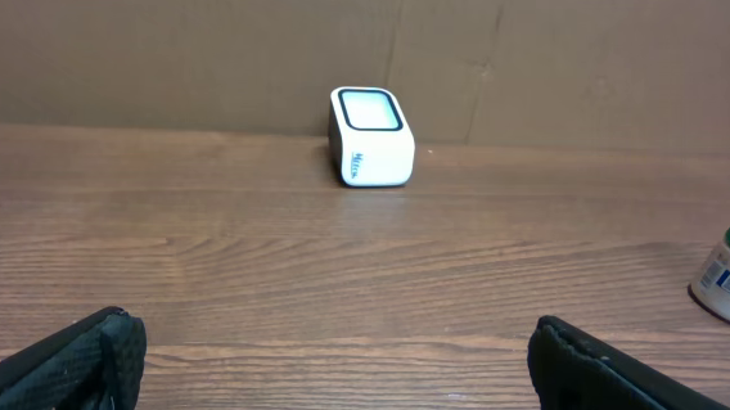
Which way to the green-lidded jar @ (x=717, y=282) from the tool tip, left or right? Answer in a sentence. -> With the gripper as reference, the green-lidded jar @ (x=717, y=282) sits to the right.
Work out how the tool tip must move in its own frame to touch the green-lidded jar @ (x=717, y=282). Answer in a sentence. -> The hand-frame displacement from the fingertips to the green-lidded jar @ (x=717, y=282) is 0.339 m right, 0.164 m down and 0.219 m forward.
